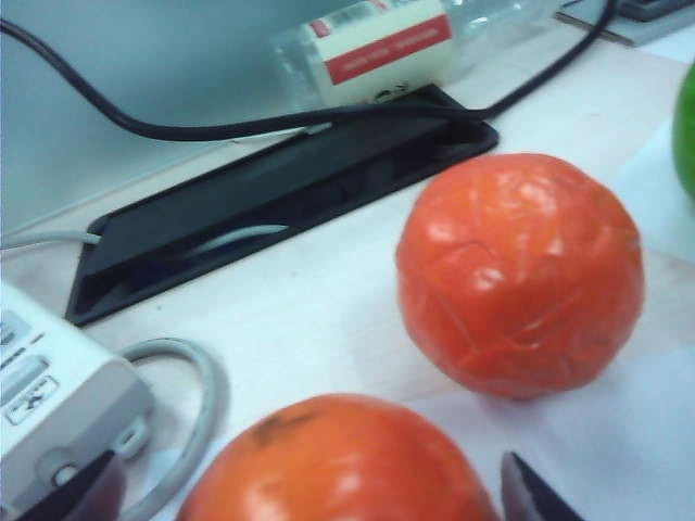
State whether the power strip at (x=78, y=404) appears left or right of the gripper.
Hmm, left.
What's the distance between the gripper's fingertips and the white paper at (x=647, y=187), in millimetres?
201 millimetres.
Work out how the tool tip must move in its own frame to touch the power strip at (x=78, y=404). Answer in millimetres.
It's 88 millimetres left, 48 millimetres down and 61 millimetres forward.
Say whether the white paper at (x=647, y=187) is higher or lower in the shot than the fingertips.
The white paper at (x=647, y=187) is higher in the shot.
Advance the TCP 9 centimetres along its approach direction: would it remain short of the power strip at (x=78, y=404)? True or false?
False.
